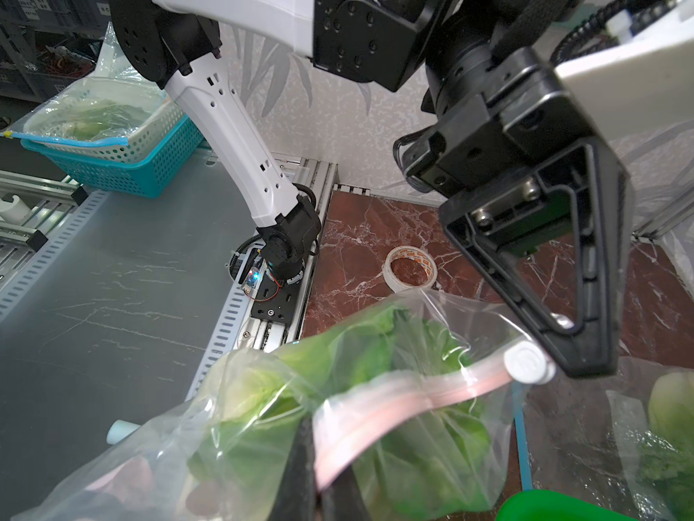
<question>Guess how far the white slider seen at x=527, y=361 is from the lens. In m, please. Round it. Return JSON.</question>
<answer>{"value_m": 0.13}</answer>
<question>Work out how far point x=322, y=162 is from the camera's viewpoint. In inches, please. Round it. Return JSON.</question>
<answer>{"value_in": 29}</answer>
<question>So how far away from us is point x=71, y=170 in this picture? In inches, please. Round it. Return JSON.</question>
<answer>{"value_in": 21}</answer>
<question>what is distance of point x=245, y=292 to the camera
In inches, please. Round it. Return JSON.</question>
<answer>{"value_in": 19}</answer>
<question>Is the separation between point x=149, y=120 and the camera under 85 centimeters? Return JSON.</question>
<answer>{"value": true}</answer>
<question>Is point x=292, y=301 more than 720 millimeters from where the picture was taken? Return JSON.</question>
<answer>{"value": false}</answer>
